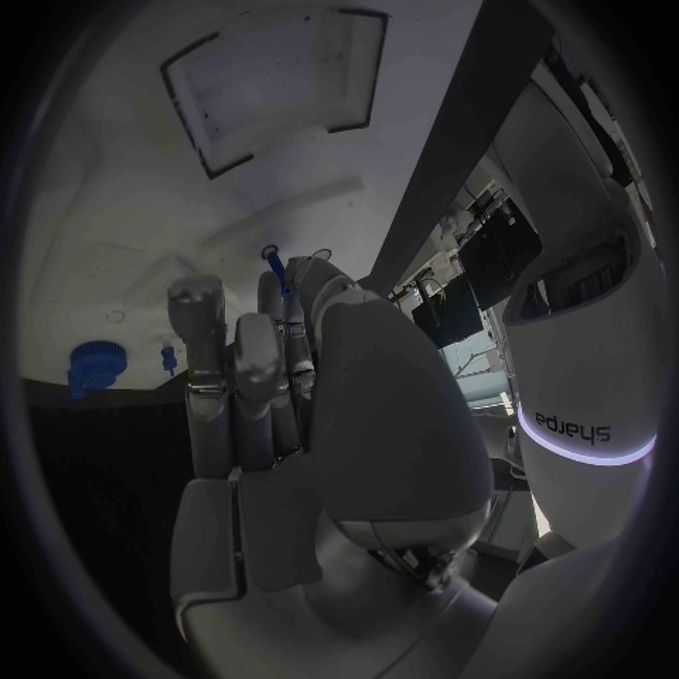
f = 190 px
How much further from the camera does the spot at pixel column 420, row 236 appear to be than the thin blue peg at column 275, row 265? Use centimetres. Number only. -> 12.1
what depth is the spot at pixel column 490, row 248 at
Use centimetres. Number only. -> 80.5
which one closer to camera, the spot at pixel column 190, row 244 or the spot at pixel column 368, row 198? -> spot at pixel column 190, row 244
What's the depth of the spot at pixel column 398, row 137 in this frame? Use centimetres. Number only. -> 8.9
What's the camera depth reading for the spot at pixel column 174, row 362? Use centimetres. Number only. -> 13.9
